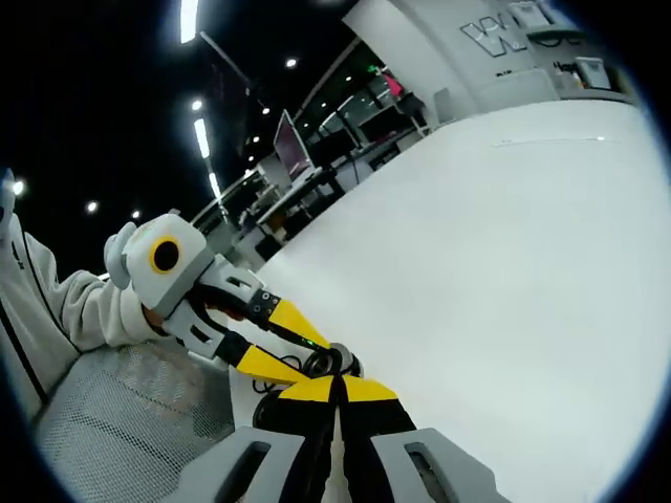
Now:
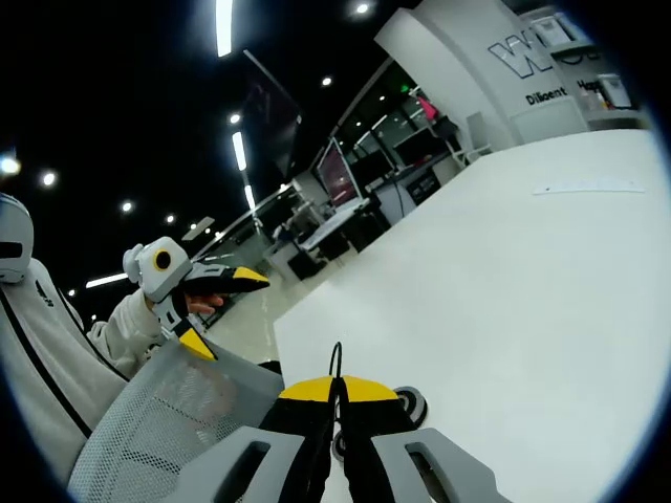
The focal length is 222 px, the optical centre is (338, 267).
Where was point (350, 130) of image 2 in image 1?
[315, 111]
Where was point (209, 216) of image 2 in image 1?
[174, 208]
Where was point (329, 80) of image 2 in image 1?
[294, 61]
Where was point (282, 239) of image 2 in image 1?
[248, 225]
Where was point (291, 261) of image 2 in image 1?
[258, 246]
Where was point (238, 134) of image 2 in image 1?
[200, 121]
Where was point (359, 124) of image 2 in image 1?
[324, 105]
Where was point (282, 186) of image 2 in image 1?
[247, 171]
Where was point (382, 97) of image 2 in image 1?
[348, 78]
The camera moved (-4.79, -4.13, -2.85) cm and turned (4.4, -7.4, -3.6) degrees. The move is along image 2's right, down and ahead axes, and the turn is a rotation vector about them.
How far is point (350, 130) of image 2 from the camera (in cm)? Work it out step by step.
Match in image 1: (315, 111)
Lens distortion: too large to triangulate
Depth: about 391.5 cm
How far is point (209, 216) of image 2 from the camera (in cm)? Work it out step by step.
Match in image 1: (174, 208)
Lens distortion: too large to triangulate
Depth: about 420.7 cm
